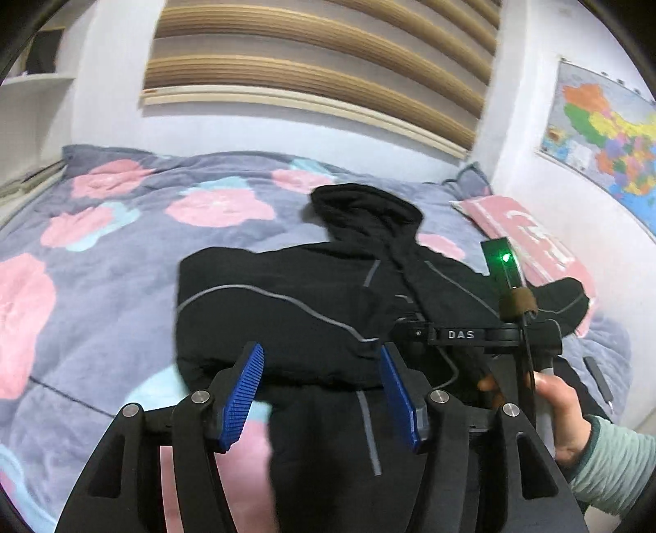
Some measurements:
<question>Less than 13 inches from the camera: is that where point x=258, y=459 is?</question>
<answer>yes</answer>
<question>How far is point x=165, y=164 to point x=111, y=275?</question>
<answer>21.2 inches</answer>
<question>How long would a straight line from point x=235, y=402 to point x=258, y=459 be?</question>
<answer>5.4 inches</answer>
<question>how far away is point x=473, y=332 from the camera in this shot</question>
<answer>7.4 inches</answer>
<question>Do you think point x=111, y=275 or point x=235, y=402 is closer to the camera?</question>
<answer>point x=235, y=402</answer>
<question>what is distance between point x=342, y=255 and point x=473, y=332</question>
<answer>10.8 inches</answer>
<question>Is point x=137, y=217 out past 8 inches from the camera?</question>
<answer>yes</answer>
